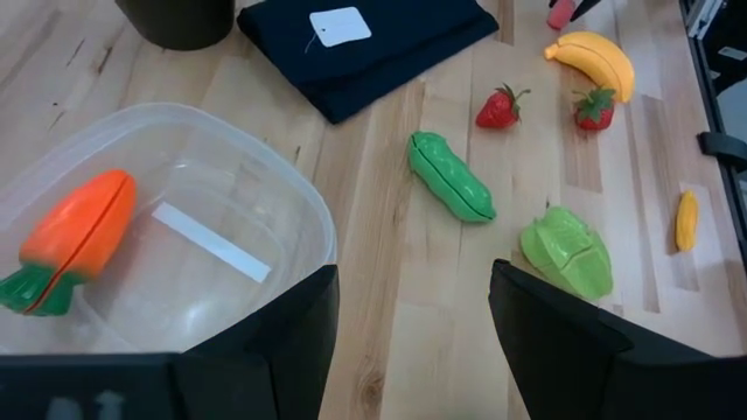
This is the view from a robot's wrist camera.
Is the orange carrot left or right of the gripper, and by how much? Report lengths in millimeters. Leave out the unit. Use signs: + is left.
+176

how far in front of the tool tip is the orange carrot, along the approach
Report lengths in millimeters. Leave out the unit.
88

